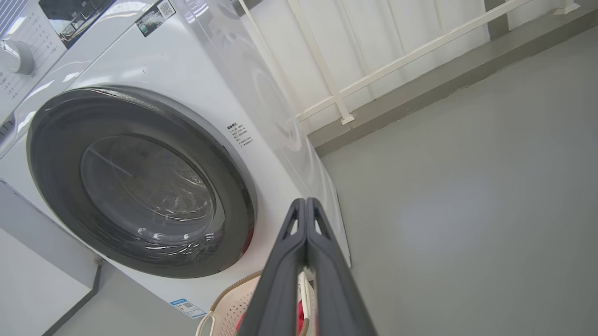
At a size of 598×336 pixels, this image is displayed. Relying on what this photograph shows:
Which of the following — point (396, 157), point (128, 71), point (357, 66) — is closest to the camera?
point (128, 71)

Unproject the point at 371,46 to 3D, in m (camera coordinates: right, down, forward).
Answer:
(0.395, -0.763, 1.205)

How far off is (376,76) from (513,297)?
45.15 inches

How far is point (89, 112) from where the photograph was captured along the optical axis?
39.7cm

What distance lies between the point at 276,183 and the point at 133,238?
42.4 cm

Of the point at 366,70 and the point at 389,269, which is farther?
the point at 366,70

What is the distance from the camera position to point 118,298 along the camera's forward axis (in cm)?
130.3

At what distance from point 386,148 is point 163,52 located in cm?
96.0

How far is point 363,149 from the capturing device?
3.897 feet

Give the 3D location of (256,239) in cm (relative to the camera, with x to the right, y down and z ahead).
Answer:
(-10.6, 12.9, 58.1)

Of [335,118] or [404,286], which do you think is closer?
[404,286]

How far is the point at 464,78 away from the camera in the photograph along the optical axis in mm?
1081

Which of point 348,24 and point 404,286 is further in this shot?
point 348,24

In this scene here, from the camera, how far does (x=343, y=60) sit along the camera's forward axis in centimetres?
124.8

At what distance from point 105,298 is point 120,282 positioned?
0.395 feet

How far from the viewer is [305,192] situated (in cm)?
53.0

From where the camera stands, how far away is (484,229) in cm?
54.5

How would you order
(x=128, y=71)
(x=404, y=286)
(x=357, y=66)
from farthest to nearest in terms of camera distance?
(x=357, y=66) → (x=404, y=286) → (x=128, y=71)

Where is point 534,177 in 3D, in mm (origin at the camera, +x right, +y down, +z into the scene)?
(623, -30, 575)

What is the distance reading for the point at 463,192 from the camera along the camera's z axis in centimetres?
66.4

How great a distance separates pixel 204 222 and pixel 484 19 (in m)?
1.563

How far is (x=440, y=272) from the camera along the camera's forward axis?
525 mm

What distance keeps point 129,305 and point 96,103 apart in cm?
122.1
